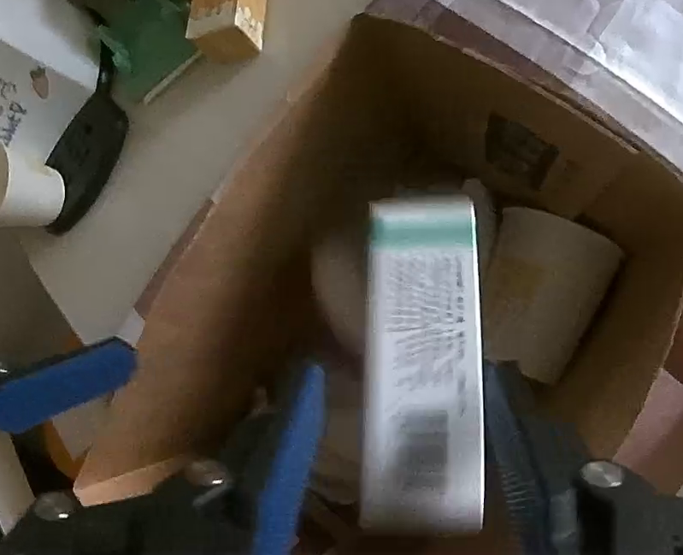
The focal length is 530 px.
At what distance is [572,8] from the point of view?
1.009 ft

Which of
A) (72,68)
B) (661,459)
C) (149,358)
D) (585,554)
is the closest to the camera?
(585,554)

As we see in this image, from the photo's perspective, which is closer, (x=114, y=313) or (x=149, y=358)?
(x=149, y=358)

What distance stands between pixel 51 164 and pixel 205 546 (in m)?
0.461

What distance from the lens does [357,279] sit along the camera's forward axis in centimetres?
27.3

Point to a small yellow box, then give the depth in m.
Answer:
(229, 2), 0.343 m

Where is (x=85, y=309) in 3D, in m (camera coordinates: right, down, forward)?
(-0.227, 0.032, 0.426)

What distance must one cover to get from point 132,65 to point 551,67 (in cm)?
34.7

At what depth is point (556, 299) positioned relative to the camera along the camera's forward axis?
250 millimetres

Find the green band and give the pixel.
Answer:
(424,228)

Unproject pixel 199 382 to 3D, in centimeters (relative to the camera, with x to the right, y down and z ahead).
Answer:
(-7.3, 5.4, 25.9)

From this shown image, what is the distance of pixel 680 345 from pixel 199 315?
275 millimetres

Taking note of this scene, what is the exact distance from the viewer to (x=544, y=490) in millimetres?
77

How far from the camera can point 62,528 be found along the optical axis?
0.072 metres

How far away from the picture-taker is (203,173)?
393 mm

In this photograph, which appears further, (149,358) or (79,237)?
(79,237)

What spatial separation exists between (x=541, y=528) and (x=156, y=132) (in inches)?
16.49

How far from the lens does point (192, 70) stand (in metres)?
0.406

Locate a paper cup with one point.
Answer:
[2,199]

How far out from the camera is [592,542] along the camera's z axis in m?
0.067

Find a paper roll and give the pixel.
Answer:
[550, 293]
